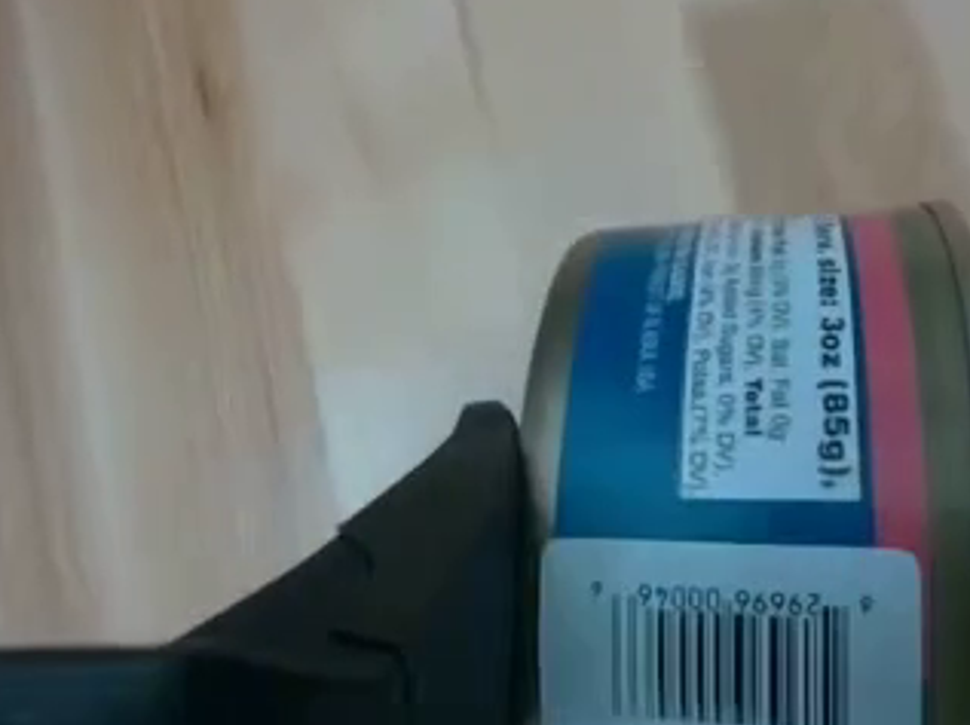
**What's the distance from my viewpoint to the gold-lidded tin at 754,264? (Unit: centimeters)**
9.9 cm.

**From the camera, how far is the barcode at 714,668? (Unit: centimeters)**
8.2 cm.

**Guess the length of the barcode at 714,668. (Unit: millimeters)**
20 mm.

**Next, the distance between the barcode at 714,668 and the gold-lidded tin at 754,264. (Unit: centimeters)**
3.8 cm.

